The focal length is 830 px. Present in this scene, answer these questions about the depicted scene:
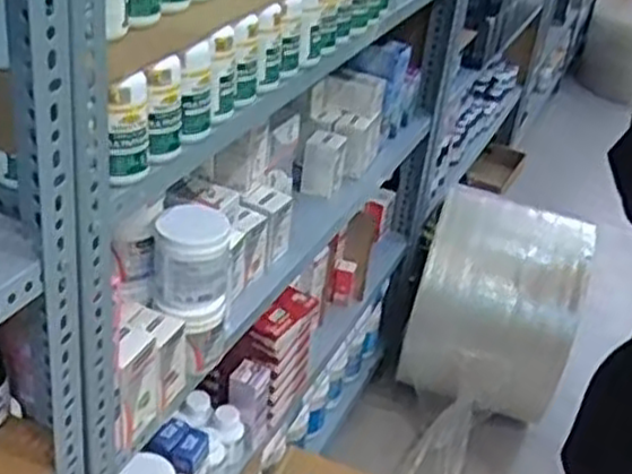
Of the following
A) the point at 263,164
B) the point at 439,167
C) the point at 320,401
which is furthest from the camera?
the point at 439,167

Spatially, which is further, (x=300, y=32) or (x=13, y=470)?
(x=300, y=32)

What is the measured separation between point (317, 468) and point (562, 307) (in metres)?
0.800

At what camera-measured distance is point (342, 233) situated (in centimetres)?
161.3

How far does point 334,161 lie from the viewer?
4.637 ft

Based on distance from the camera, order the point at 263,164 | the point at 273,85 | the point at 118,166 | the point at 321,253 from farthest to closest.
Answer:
the point at 321,253 > the point at 263,164 > the point at 273,85 > the point at 118,166

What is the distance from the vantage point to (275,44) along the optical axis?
94.1cm

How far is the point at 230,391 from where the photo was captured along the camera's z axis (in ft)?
4.243

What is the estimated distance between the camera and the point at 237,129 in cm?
118.5

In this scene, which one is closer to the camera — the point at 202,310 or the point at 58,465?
the point at 58,465

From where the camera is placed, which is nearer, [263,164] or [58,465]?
[58,465]

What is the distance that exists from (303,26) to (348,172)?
0.498 meters

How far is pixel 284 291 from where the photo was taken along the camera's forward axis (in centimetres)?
131.7

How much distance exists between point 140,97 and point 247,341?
0.641 metres

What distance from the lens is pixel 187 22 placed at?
0.847 m

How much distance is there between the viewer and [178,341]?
3.029 feet

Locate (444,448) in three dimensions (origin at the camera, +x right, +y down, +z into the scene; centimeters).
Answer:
(29.1, 47.8, 187.8)

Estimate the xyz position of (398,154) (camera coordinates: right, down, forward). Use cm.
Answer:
(18.2, -18.2, 182.5)

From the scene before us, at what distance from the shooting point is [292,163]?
1.341 meters

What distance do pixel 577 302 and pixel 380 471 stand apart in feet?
2.000

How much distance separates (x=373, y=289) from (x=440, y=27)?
0.583 meters

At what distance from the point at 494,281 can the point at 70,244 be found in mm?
1348

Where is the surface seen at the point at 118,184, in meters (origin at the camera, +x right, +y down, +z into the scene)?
(-0.174, -0.046, 0.722)
